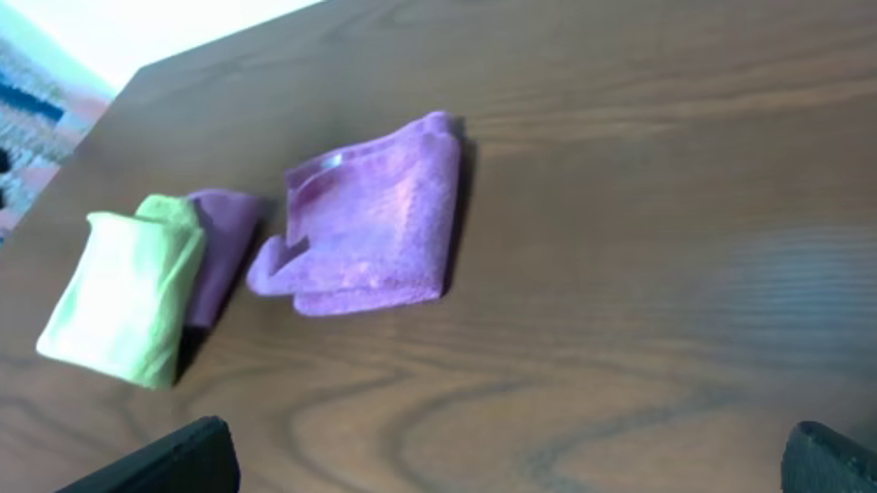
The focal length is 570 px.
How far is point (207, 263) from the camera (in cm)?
48.0
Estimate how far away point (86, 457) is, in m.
0.456
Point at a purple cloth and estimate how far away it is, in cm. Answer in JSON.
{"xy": [357, 259], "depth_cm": 38.0}
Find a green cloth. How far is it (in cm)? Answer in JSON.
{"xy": [112, 331], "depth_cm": 46.2}
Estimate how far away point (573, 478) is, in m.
0.279
